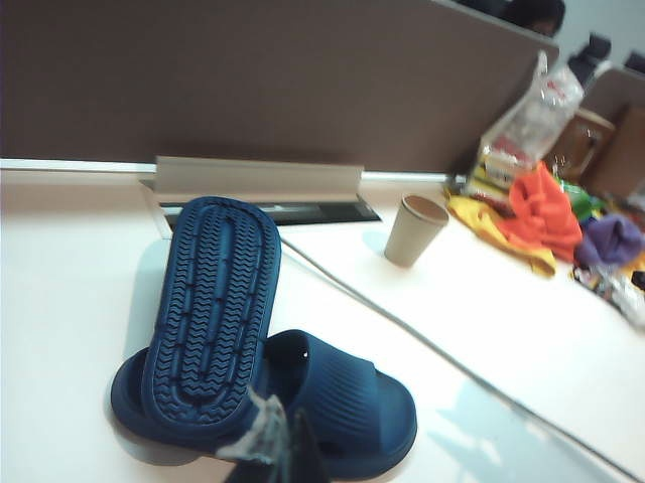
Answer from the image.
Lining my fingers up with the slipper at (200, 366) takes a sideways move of 10.1 centimeters left.
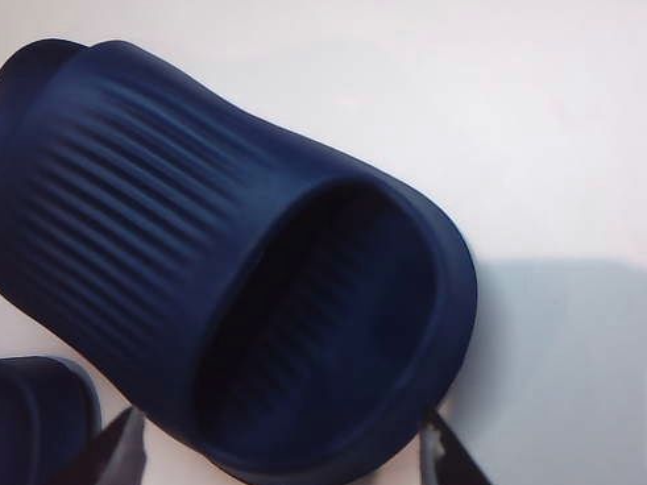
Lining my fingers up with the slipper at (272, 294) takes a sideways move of 1.5 centimeters left.
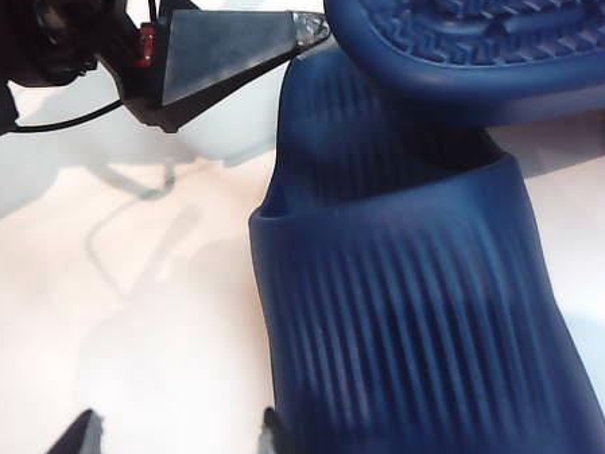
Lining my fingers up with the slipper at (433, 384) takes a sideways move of 6.6 centimeters right.
